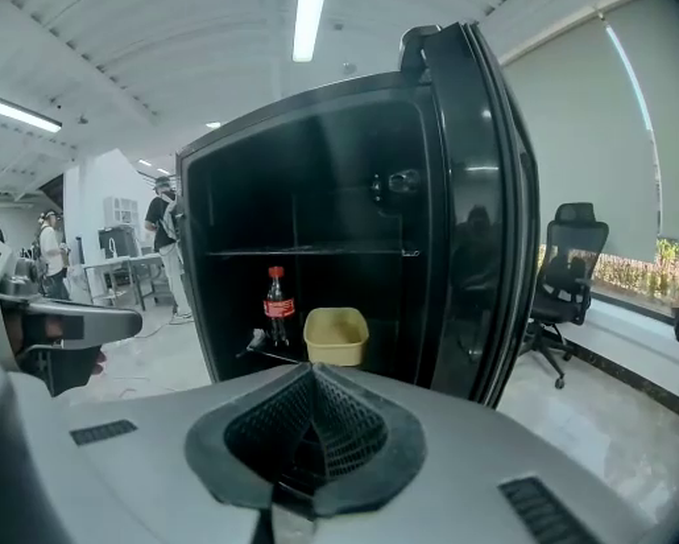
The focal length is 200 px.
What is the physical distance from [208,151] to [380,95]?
0.703ft

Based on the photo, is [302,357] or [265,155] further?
[302,357]

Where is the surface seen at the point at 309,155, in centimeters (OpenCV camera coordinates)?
(-3.9, -16.0, 24.8)

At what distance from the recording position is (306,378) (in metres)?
0.10

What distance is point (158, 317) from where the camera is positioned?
6.163 feet

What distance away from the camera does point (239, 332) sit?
342mm

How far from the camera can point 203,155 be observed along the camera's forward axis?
0.677ft

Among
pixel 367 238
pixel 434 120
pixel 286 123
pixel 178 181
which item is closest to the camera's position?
pixel 434 120

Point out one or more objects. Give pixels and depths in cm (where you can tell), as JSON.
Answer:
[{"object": "fridge door", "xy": [479, 214], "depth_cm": 11.2}, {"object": "container", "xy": [335, 334]}, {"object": "office chair", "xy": [564, 280]}]

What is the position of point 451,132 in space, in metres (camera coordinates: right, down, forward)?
(0.074, -0.089, 0.107)

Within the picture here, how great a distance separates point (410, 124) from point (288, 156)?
16.6 centimetres

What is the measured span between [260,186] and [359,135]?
0.23 meters

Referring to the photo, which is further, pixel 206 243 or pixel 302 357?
pixel 302 357

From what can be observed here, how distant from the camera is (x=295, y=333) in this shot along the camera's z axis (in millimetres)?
380

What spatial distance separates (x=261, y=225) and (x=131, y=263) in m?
3.38

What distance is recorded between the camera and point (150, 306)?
218.1 centimetres

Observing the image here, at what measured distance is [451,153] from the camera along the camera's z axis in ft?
0.36

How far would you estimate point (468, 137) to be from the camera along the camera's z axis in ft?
0.33
